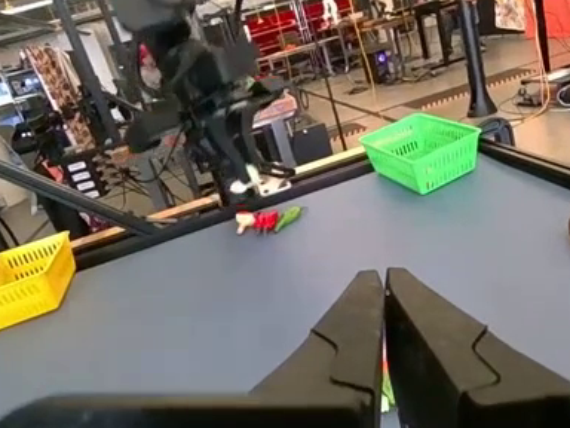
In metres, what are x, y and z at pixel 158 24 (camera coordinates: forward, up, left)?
(0.462, 0.178, 0.118)

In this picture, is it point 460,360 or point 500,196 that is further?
point 500,196

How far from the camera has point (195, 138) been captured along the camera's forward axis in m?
0.532

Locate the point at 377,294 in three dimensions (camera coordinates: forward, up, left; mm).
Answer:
(88, -15, -17)

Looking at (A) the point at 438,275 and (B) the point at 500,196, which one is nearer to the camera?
(A) the point at 438,275

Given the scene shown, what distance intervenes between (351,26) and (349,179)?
12.709ft

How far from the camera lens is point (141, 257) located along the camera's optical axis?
2.537 feet

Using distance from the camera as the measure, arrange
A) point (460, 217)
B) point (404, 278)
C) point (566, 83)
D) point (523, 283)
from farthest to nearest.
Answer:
1. point (566, 83)
2. point (460, 217)
3. point (523, 283)
4. point (404, 278)

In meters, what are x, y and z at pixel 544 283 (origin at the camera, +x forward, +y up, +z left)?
(0.378, -0.057, -0.215)

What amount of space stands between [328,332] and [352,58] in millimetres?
4577

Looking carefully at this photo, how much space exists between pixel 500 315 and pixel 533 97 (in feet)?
11.262

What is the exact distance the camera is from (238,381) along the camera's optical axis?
41.1cm

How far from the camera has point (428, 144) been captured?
751 mm

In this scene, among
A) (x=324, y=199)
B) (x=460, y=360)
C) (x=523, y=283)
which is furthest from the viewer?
(x=324, y=199)

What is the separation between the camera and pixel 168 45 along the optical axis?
0.497 meters

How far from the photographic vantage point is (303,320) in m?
0.464

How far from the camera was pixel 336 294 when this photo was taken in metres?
0.487

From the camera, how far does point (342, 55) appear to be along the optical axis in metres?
4.334

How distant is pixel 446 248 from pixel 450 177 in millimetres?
197

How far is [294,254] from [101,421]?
0.571 meters

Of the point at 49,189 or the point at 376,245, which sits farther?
the point at 49,189

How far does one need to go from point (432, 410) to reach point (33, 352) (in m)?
0.621

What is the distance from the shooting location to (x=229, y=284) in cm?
59.1
